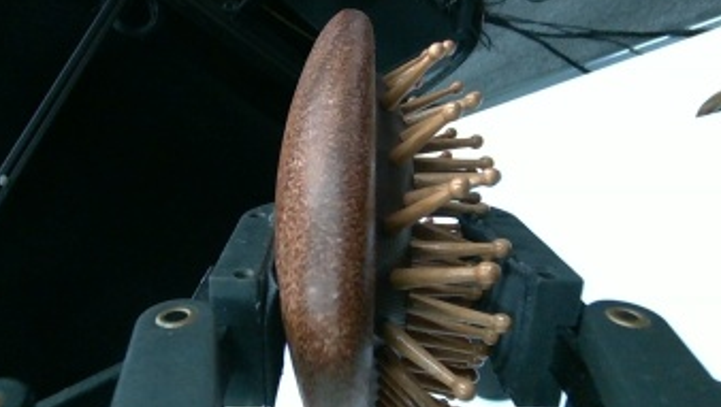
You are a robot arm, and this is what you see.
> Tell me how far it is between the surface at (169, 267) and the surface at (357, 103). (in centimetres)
144.8 cm
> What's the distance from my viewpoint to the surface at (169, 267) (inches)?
54.2 in
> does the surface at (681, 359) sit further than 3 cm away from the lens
Yes
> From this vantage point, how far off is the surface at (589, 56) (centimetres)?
129.8 cm
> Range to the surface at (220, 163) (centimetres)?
154.6 cm
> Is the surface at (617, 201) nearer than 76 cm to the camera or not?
Yes
